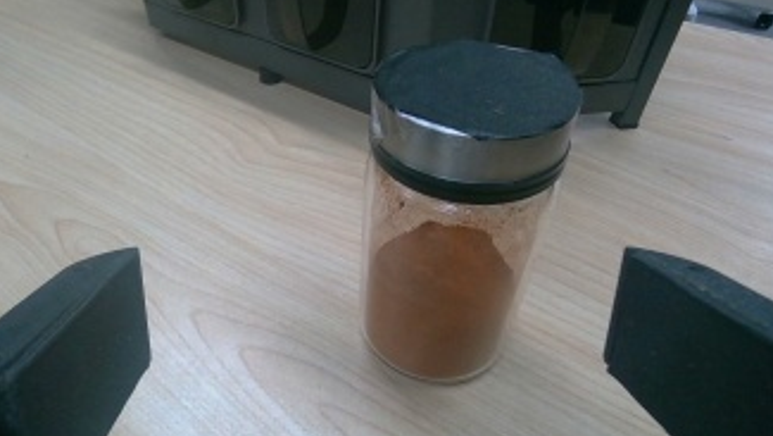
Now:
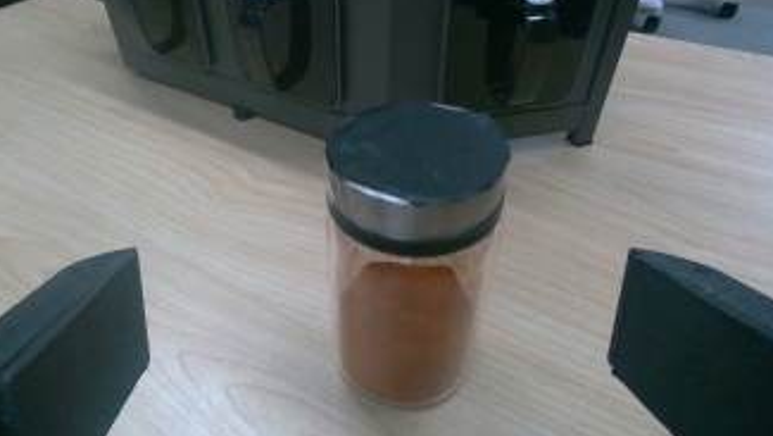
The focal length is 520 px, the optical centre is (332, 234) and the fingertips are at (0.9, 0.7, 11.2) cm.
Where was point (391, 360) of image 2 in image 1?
[424, 327]
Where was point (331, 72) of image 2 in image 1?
[368, 31]
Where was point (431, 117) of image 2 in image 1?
[492, 55]
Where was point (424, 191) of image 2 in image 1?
[486, 126]
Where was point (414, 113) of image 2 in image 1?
[472, 50]
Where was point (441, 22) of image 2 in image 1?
out of view
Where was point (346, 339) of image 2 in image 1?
[375, 302]
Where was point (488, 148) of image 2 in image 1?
[558, 88]
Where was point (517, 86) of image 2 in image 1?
[568, 53]
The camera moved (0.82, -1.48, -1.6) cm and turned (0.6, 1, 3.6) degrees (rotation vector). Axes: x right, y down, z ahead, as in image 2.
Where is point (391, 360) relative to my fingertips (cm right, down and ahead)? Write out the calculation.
Match in image 1: (424, 327)
Lens distortion: small
Corrected for the turn = (424, 327) rotated by (-0.6, -1, -3.6) degrees = (421, 327)
Shift in y = 327 - 360 = -33 px
Pixels from centre = 327 - 234 = 93 px
Depth = (focal length * move down - pixels from centre * move ahead) / shift = (520 * (-1.48) - 93 * (-1.6)) / (-33) = (-769.6 - (-148.8)) / (-33) = -620.8 / (-33) = 18.8 cm
Right of the camera = (x - centre x) * depth / focal length = (391 - 332) * 18.8 / 520 = 2.1 cm
Down from the camera = (y - centre y) * depth / focal length = (360 - 234) * 18.8 / 520 = 4.6 cm
Offset = (right, down, depth) - fingertips = (2.1, 4.6, 18.8) - (0.9, 0.7, 11.2) = (1.2, 3.9, 7.6) cm
Is that point where the fingertips would close? no
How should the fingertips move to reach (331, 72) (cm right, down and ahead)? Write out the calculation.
Match in image 1: (368, 31)
Lens distortion: small
Corrected for the turn = (368, 31) rotated by (-0.6, -1, -3.6) degrees = (346, 36)
Shift in y = 36 - 72 = -36 px
Pixels from centre = 36 - 234 = -198 px
Depth = (focal length * move down - pixels from centre * move ahead) / shift = (520 * (-1.48) - (-198) * (-1.6)) / (-36) = (-769.6 - 316.8) / (-36) = -1086.4 / (-36) = 30.2 cm
Right of the camera = (x - centre x) * depth / focal length = (331 - 332) * 30.2 / 520 = -0.1 cm
Down from the camera = (y - centre y) * depth / focal length = (72 - 234) * 30.2 / 520 = -9.4 cm
Offset = (right, down, depth) - fingertips = (-0.1, -9.4, 30.2) - (0.9, 0.7, 11.2) = (-1.0, -10.1, 19.0) cm
Is that point where the fingertips would close? no
